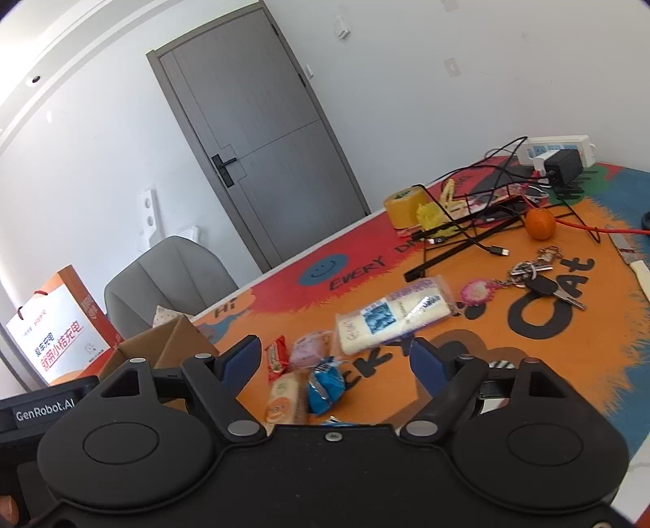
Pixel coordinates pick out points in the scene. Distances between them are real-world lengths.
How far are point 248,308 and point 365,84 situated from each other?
1.093 metres

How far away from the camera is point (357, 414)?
24.1 centimetres

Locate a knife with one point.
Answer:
(634, 260)

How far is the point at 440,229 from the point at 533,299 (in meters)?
0.206

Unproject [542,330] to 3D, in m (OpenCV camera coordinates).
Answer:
(0.183, 0.054, 0.217)

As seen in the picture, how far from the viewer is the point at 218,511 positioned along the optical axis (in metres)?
0.033

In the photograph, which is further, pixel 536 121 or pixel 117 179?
pixel 117 179

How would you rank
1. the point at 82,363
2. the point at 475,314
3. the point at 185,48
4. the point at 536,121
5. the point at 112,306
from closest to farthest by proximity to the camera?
1. the point at 475,314
2. the point at 82,363
3. the point at 536,121
4. the point at 112,306
5. the point at 185,48

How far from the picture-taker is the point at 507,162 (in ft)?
1.889

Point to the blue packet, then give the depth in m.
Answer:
(325,386), 0.256 m

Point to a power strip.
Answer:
[560,144]

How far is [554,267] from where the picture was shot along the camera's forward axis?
0.266 meters

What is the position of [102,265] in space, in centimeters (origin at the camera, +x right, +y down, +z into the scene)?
(-164.0, -1.9, 169.5)

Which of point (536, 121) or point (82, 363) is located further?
point (536, 121)

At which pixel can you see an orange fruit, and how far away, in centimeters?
(539, 223), 30.0 centimeters

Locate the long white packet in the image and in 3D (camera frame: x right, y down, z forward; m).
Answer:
(392, 319), at (0.058, 0.050, 0.293)

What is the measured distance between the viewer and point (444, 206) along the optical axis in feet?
1.391

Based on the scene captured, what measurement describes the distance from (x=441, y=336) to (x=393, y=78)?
101.3 cm

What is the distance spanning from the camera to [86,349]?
0.437 metres

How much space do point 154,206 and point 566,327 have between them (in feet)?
6.732

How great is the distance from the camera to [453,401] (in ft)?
0.219

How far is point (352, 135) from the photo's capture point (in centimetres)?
163.3
